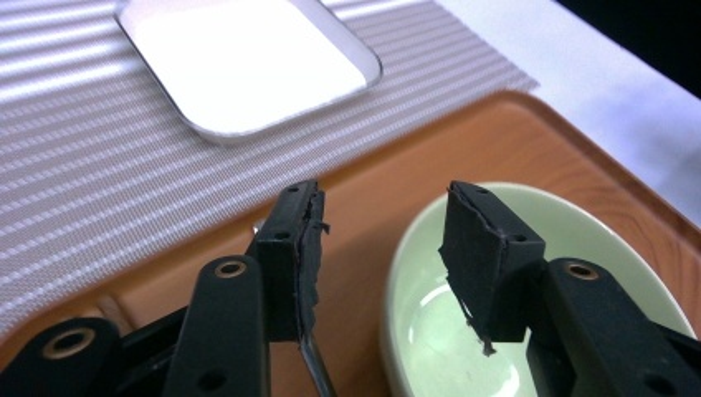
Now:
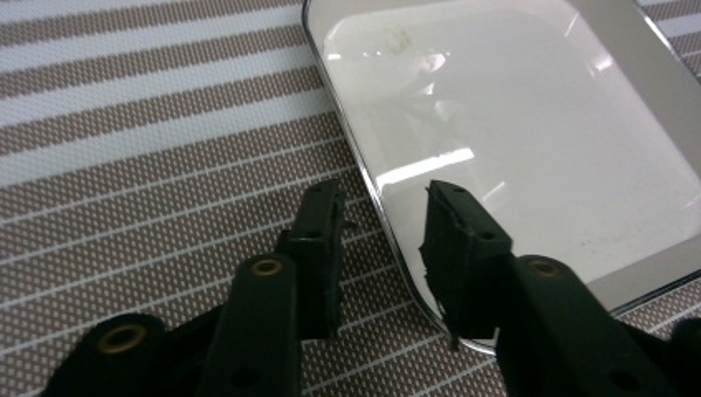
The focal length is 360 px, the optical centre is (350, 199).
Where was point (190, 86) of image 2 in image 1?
[54, 63]
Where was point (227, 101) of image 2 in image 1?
[79, 68]
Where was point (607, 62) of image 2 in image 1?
[319, 32]
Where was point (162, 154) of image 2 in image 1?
[40, 94]
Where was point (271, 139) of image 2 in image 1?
[110, 82]
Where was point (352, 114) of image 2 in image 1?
[158, 66]
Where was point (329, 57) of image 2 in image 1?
[142, 42]
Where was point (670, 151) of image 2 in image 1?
[347, 65]
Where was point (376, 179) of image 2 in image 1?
[173, 91]
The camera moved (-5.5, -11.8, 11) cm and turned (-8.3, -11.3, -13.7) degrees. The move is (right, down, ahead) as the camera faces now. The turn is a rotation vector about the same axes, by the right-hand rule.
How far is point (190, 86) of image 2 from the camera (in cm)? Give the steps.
Same point in image 1: (54, 63)
Lens distortion: small
With the camera's turn undone = (54, 63) rotated by (8.3, 11.3, 13.7) degrees = (183, -36)
Parallax in y = -36 - 86 = -122 px
Pixels from centre = -36 - 199 = -235 px
Depth = (focal length * move down - pixels from centre * move ahead) / parallax = (360 * (-11.8) - (-235) * 11) / (-122) = (-4248 - (-2585)) / (-122) = -1663 / (-122) = 13.6 cm
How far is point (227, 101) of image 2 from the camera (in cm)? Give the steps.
Same point in image 1: (79, 68)
Lens distortion: small
With the camera's turn undone = (79, 68) rotated by (8.3, 11.3, 13.7) degrees = (203, -27)
Parallax in y = -27 - 101 = -128 px
Pixels from centre = -27 - 199 = -226 px
Depth = (focal length * move down - pixels from centre * move ahead) / parallax = (360 * (-11.8) - (-226) * 11) / (-128) = (-4248 - (-2486)) / (-128) = -1762 / (-128) = 13.8 cm
